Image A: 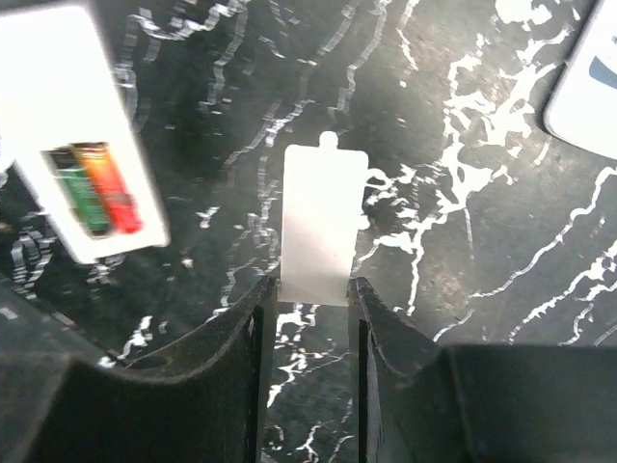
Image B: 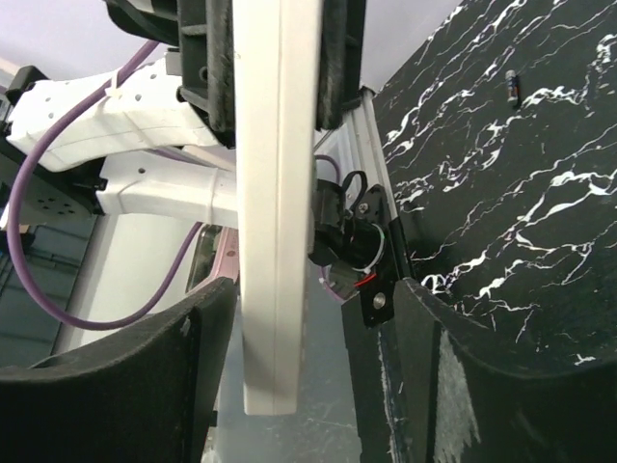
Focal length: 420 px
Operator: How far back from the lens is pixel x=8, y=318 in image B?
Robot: Maybe 92.6 inches.
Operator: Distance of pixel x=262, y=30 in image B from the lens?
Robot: Its depth is about 3.5 inches.
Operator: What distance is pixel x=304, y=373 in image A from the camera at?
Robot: 10.9 inches from the camera.
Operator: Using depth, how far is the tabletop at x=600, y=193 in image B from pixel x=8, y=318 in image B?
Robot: 110.3 inches or so.
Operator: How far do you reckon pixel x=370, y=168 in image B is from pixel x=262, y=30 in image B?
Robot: approx 21.8 inches
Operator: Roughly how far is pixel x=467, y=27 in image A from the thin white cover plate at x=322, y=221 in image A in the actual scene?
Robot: Best guess: 5.4 inches.
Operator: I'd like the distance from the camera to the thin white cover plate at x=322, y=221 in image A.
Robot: That's 5.1 inches.
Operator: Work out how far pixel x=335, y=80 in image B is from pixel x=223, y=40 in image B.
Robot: I'd say 1.2 inches.
